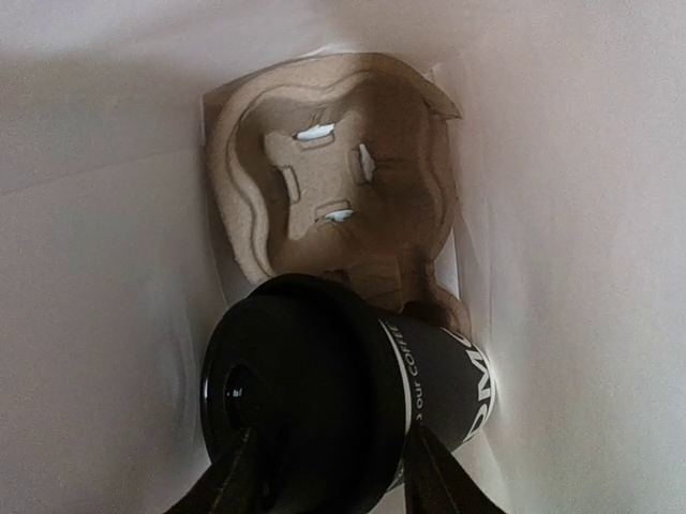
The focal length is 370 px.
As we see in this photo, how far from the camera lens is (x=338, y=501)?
89 mm

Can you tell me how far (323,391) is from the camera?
0.309 feet

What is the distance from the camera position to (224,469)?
7.0 centimetres

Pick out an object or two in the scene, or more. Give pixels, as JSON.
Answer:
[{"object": "lidded cup", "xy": [355, 407]}, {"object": "pulp carrier", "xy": [323, 182]}, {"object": "bag", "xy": [558, 214]}]
